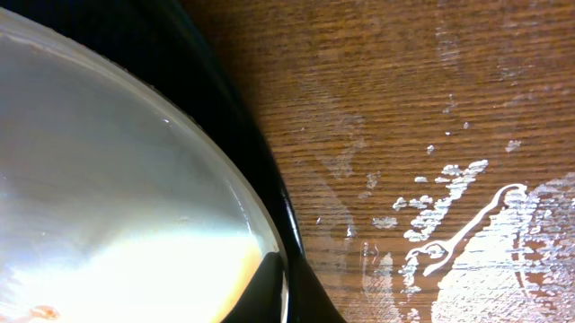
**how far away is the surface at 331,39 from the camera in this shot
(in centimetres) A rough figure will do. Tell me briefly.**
Looking through the camera, the surface at 331,39 is about 9 cm away.

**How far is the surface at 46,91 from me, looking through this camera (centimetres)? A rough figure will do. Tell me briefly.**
The camera sees the surface at 46,91 at a depth of 9 cm.

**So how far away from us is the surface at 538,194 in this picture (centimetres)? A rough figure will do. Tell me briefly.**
Relative to the camera, the surface at 538,194 sits at a depth of 10 cm.

